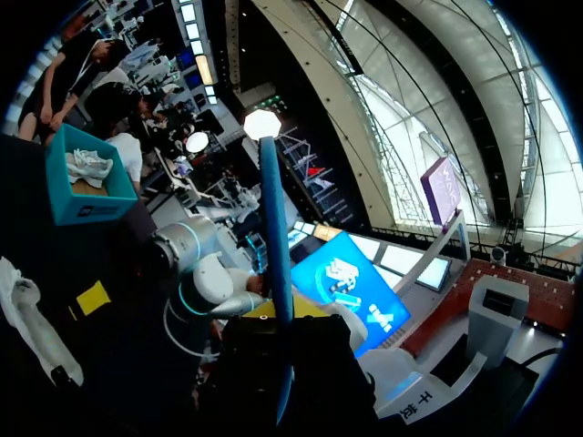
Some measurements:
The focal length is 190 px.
Query: From the camera's point of view, which is nearer: the surface at (406, 104) or the surface at (388, 107)?
[A] the surface at (406, 104)
[B] the surface at (388, 107)
Result: [A]
Query: distance camera the surface at (401, 236)
[A] 9.44 m
[B] 4.85 m
Result: [B]
Query: Camera distance of the surface at (340, 216)?
[A] 6.65 m
[B] 12.30 m
[C] 22.72 m
Result: [A]
Query: closer one? the surface at (439, 141) / the surface at (374, 208)
[A] the surface at (439, 141)
[B] the surface at (374, 208)
Result: [A]
Query: The surface at (439, 141) and the surface at (388, 107): distance?
[A] 3.07 m
[B] 1.67 m
Result: [B]
